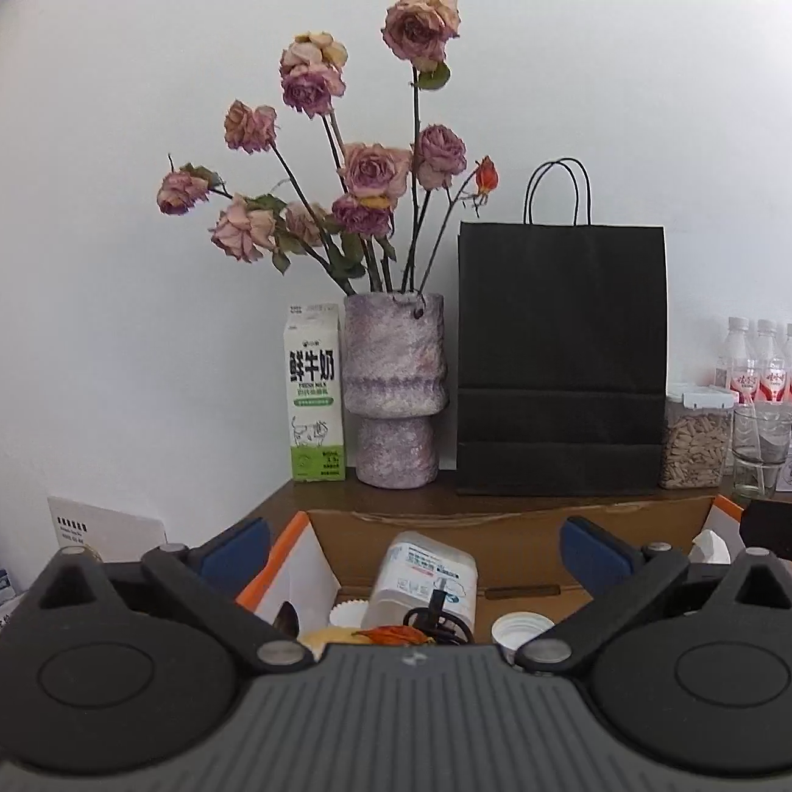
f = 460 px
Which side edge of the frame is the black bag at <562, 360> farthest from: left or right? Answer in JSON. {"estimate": "left"}
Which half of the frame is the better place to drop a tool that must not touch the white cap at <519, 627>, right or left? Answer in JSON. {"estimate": "left"}
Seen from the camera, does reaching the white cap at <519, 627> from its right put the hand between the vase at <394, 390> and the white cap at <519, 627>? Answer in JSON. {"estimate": "no"}
